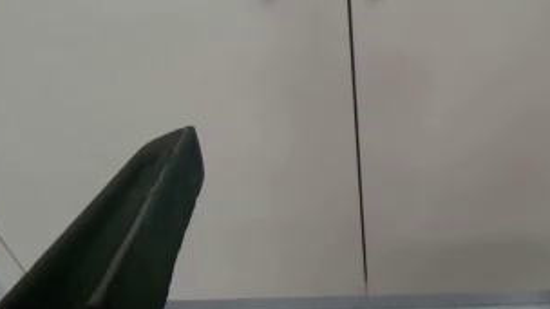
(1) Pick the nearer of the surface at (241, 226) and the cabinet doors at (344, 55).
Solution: the cabinet doors at (344, 55)
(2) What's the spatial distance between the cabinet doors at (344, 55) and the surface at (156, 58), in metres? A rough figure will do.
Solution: 0.14 metres
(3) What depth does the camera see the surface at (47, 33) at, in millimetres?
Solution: 470 millimetres
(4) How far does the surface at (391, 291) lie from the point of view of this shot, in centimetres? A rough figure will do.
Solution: 65 centimetres
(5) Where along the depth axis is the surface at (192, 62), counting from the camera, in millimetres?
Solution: 469 millimetres
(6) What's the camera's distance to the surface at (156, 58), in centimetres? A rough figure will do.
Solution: 47 centimetres
